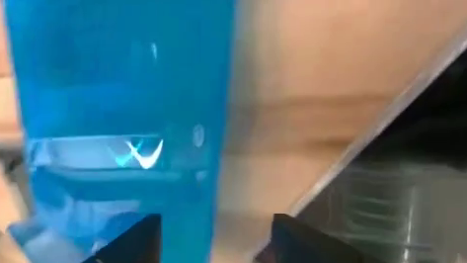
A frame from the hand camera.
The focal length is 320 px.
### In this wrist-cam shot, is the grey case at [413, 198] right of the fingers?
Yes.

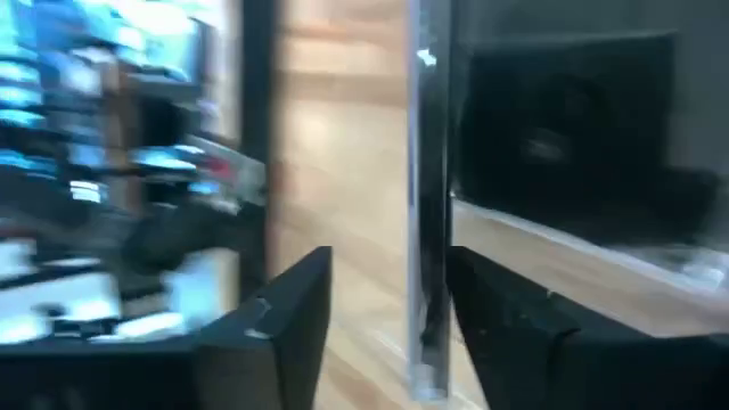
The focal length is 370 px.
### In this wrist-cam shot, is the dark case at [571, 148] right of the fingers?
Yes.

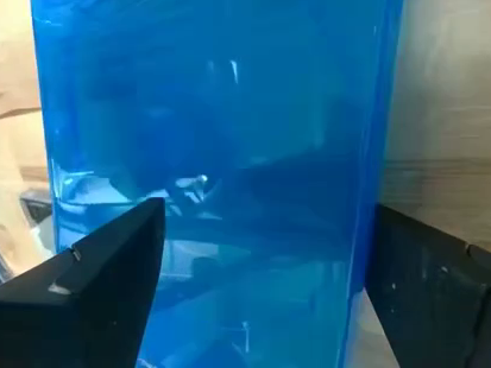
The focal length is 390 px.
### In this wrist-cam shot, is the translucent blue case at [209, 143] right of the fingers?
No.

